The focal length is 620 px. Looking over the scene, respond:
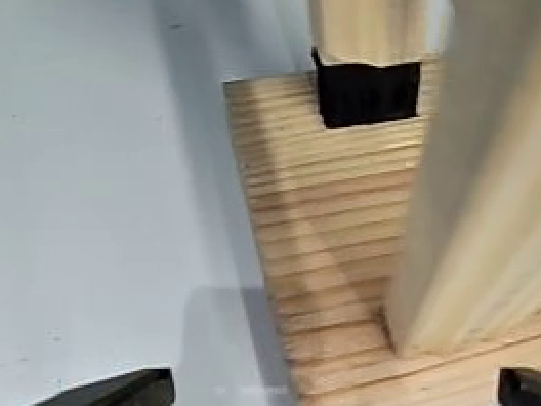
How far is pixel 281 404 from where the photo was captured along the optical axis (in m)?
0.20

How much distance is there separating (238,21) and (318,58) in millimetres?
90

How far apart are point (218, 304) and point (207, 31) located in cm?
13.1

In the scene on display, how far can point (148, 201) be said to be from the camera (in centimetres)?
24.3

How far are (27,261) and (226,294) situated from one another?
0.07 meters

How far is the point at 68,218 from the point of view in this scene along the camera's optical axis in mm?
241

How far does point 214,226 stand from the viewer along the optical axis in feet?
0.77

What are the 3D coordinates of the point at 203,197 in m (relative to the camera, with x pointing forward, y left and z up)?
(0.243, 0.024, 0.001)

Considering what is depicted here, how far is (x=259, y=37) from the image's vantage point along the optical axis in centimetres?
29.4

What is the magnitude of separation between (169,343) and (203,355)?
1.2 centimetres

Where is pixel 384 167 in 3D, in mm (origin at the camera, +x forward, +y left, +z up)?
(220, -39, 12)

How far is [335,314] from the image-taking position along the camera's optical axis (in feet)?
0.61

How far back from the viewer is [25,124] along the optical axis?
0.27 metres

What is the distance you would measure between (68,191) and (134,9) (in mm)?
97

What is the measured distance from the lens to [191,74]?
28.0 centimetres

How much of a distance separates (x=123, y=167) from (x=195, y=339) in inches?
3.05

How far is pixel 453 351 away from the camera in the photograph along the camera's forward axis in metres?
0.17

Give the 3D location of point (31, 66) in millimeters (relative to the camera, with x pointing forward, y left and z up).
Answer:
(285, 93, 51)
